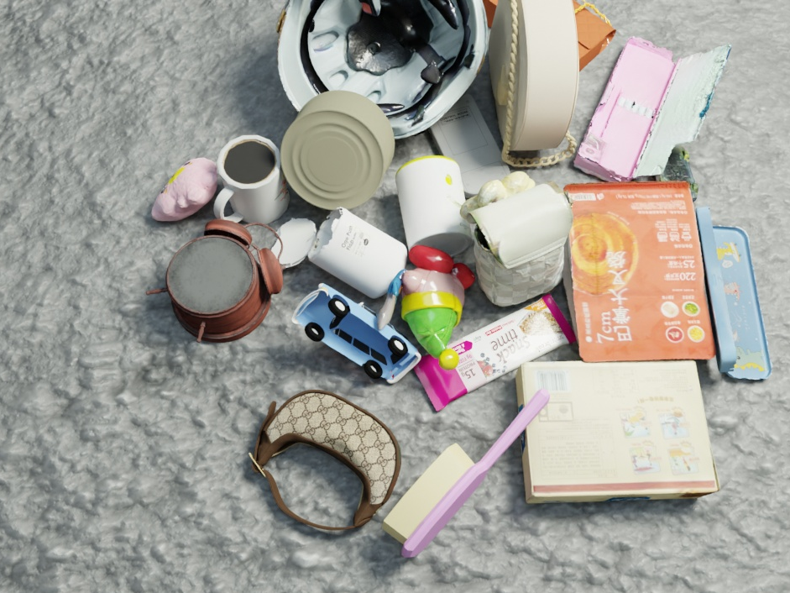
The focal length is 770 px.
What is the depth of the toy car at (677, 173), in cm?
102.4
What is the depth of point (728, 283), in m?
0.93
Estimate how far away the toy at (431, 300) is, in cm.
89.0
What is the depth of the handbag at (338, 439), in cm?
84.6
